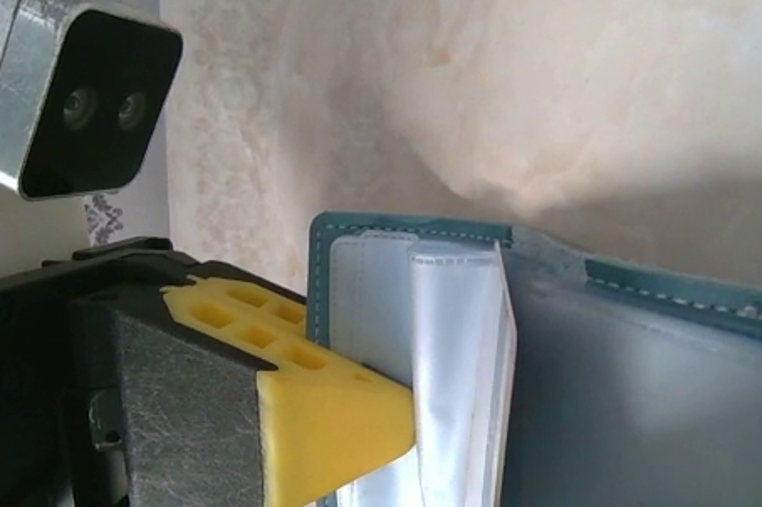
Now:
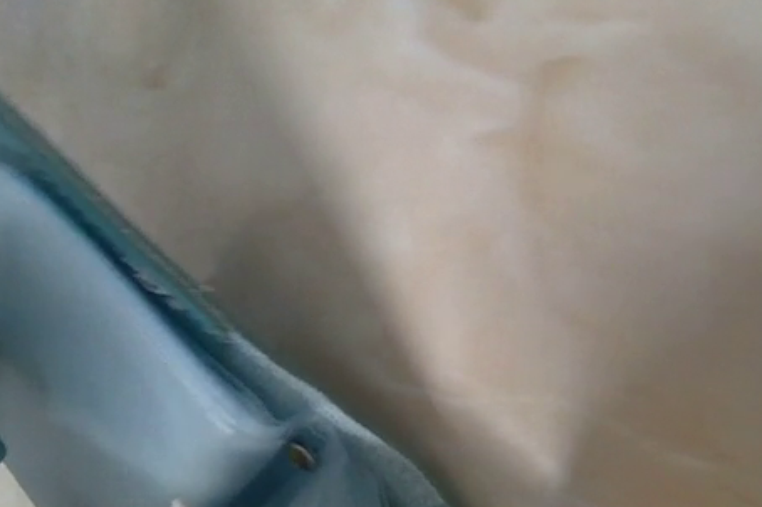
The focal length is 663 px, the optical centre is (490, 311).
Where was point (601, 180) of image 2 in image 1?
out of view
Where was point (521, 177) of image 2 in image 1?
out of view
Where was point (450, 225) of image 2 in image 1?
[747, 145]
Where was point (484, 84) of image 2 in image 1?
out of view
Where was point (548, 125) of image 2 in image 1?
out of view
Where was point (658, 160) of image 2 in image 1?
out of view
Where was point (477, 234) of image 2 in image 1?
out of view
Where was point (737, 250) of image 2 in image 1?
out of view
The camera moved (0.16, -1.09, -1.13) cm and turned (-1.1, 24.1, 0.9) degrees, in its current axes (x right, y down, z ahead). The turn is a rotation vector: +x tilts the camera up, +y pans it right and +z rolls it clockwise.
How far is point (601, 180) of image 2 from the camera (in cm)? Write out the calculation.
Match in image 1: out of view, so can't triangulate
Estimated depth ≈ 9.2 cm
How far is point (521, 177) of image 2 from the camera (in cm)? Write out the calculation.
Match in image 1: out of view, so can't triangulate
Estimated depth ≈ 9.9 cm
